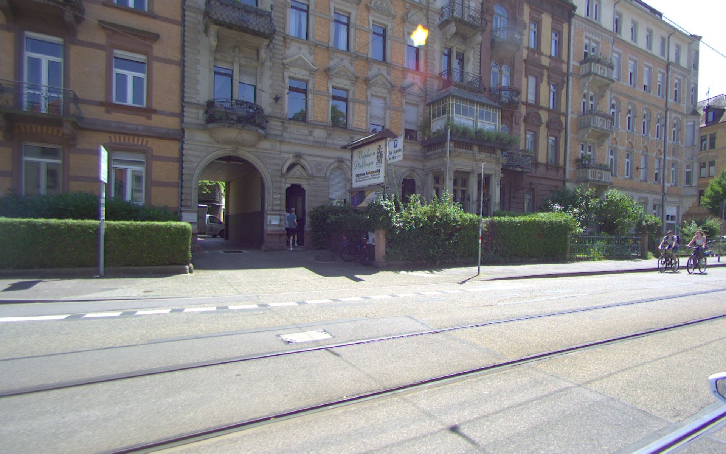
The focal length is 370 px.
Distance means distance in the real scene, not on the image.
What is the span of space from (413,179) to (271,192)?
8280 millimetres

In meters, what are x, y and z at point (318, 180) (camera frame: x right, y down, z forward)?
(-2.30, -2.29, 18.13)

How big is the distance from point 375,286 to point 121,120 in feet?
39.7

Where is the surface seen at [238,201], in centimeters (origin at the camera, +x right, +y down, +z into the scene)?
(-818, -174, 2386)

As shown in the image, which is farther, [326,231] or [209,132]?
[326,231]

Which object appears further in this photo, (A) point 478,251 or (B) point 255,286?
(A) point 478,251

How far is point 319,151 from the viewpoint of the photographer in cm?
1809

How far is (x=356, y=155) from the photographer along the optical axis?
14911 millimetres

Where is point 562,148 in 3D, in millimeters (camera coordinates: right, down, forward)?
(14519, -5743, 27430)

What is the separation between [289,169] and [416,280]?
9.71 metres

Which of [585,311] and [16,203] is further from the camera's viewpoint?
[16,203]

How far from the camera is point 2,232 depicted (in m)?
8.44

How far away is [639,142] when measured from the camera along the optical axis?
33175mm

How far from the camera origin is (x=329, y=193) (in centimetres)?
1885

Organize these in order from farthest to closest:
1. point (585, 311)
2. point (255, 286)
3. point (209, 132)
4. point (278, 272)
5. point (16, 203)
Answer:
point (209, 132), point (16, 203), point (278, 272), point (255, 286), point (585, 311)

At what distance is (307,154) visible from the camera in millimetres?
17818

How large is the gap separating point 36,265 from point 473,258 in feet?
44.7

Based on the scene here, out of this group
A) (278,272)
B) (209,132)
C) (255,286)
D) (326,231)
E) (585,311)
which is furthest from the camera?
(326,231)

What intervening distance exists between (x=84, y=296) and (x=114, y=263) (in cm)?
290

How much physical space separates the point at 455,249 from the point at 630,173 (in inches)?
1065

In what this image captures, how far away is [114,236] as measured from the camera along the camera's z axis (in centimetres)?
940

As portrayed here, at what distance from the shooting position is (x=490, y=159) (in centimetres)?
2110

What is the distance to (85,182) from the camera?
1365 centimetres
